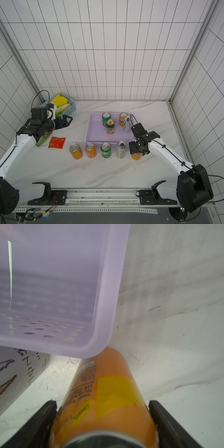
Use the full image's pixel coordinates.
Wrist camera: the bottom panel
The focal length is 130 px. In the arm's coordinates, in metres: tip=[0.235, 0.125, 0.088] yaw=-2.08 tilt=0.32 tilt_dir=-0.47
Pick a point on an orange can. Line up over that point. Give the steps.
Orange can: at (108, 394)
Going straight down, the gripper lands at: (104, 367)
Error right in the image ≈ 0.003 m
Error up in the image ≈ 0.021 m (measured parallel to the ground, though from here the point appears below the landing spot)
Image right, in the arm's axes = (cos(yaw), sin(yaw)) = (cos(-2.08), sin(-2.08)) = (-0.487, -0.873)
Image up, in the arm's axes = (-sin(yaw), cos(yaw)) = (0.873, -0.487)
Move = error right * image right + error up * image up = 0.003 * (-0.487, -0.873) + 0.021 * (0.873, -0.487) = (0.017, -0.013) m
Goal = tip + move = (0.235, 0.125) + (0.017, -0.013) = (0.252, 0.112) m
Length of the move = sqrt(0.017^2 + (-0.013)^2) = 0.021 m
Lined up already (within 0.02 m)? 0.021 >= 0.02, so no
